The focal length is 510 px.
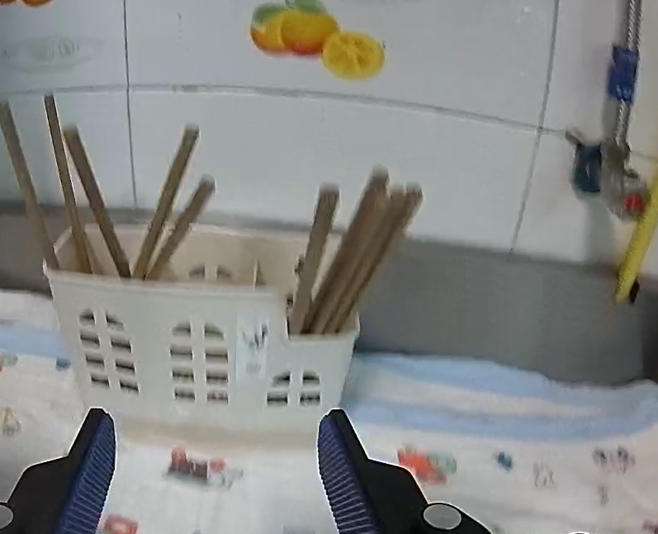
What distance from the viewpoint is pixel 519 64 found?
0.353 m

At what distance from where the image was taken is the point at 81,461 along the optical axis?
0.282ft

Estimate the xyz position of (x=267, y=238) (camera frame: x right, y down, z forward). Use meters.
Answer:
(-0.041, -0.019, 0.334)

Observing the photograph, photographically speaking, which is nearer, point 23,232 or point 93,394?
point 93,394

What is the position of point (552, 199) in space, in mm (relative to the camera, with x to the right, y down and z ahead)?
(195, -58, 405)

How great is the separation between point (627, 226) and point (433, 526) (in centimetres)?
42.9

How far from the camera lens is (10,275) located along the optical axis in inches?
16.80

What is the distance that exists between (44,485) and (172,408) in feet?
0.861

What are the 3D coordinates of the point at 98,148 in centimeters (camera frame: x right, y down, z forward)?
(-19.3, -10.4, 39.5)

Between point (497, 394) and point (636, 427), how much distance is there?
15.1 centimetres

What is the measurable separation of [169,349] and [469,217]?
264 millimetres

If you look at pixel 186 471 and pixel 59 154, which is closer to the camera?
pixel 59 154

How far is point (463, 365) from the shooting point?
0.449m

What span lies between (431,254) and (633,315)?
0.223 m

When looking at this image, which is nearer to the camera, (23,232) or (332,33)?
(332,33)

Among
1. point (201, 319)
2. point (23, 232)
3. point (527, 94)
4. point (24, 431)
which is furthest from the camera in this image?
point (23, 232)

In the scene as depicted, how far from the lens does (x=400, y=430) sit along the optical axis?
38.8 centimetres

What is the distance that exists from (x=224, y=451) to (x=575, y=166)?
360 millimetres

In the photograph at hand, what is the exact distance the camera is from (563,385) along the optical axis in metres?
0.460

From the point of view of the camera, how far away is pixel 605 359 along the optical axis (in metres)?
0.453

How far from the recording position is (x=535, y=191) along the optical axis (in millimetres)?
403

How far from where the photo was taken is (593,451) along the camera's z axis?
38.1cm

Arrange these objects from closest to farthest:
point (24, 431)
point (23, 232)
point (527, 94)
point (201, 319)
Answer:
point (201, 319)
point (24, 431)
point (527, 94)
point (23, 232)
